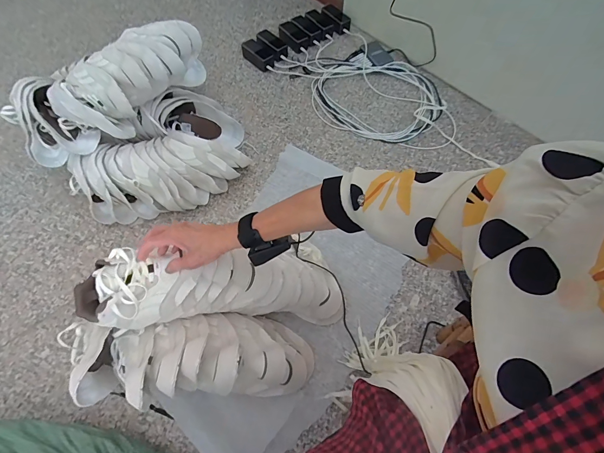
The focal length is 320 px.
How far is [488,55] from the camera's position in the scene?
3.612ft

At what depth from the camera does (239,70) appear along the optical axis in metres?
1.147

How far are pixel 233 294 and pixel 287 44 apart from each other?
3.185ft

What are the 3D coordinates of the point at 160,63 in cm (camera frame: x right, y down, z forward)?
(-33.9, -39.1, 76.6)

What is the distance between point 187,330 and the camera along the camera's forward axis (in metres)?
0.588

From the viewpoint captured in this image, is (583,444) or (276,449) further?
(276,449)

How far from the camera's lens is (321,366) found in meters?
0.695

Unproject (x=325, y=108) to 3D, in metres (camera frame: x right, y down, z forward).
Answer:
(0.077, -0.393, 1.063)

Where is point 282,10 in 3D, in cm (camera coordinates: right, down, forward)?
(-8.0, -87.8, 129.4)

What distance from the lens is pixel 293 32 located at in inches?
46.27

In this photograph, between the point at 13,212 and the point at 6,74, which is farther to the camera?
the point at 6,74

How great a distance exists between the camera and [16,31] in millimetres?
1215

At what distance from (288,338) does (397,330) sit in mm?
248

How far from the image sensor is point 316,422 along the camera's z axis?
0.643m

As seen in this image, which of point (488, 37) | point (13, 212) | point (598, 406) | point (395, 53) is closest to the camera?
point (598, 406)

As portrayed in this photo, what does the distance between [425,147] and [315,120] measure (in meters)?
0.352

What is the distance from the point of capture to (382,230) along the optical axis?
35.5 centimetres

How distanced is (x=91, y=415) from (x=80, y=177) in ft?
1.802

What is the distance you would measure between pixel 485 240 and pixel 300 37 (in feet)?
3.855

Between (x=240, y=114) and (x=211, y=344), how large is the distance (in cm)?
74.4

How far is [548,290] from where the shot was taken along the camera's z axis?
0.214m

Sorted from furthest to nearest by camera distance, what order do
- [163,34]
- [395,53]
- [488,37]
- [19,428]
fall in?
[395,53]
[488,37]
[163,34]
[19,428]
